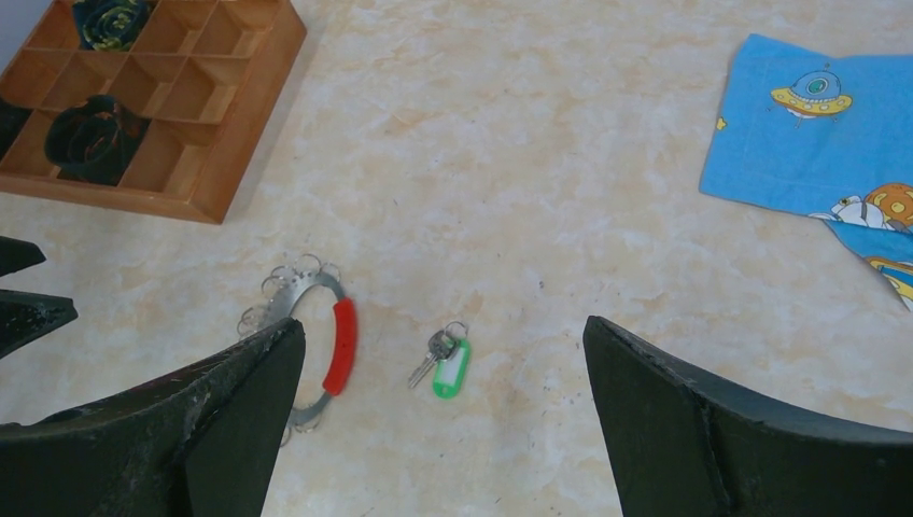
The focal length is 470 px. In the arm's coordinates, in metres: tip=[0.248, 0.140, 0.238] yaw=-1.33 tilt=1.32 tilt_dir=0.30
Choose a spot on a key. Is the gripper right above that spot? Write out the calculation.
Key: pixel (441, 347)
Where the gripper would land: (508, 415)
Gap right in the image: about -0.051 m
Gap up in the image: about 0.054 m
Image right, in the arm's axes = (cos(yaw), sin(yaw)) = (cos(-1.33), sin(-1.33)) = (0.238, -0.971)
Image up, in the arm's axes = (-sin(yaw), cos(yaw)) = (0.971, 0.238)
Move = gap right * image right + gap up * image up = -0.051 * (0.238, -0.971) + 0.054 * (0.971, 0.238) = (0.040, 0.062) m
New position = tip + move = (0.248, 0.140) + (0.040, 0.062) = (0.288, 0.202) m
Length of the move = sqrt(0.040^2 + 0.062^2) = 0.074 m
Lined up (within 0.02 m)? 0.074 >= 0.02, so no
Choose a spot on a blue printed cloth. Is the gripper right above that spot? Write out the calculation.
Blue printed cloth: pixel (810, 156)
Where the gripper would land: (508, 415)
Gap right in the image: about 0.255 m
Gap up in the image: about 0.191 m
Image right, in the arm's axes = (cos(yaw), sin(yaw)) = (cos(-1.33), sin(-1.33)) = (0.238, -0.971)
Image up, in the arm's axes = (-sin(yaw), cos(yaw)) = (0.971, 0.238)
Move = gap right * image right + gap up * image up = 0.255 * (0.238, -0.971) + 0.191 * (0.971, 0.238) = (0.246, -0.202) m
New position = tip + move = (0.248, 0.140) + (0.246, -0.202) = (0.494, -0.062) m
Length of the move = sqrt(0.246^2 + (-0.202)^2) = 0.318 m
Lined up (within 0.02 m)? 0.318 >= 0.02, so no
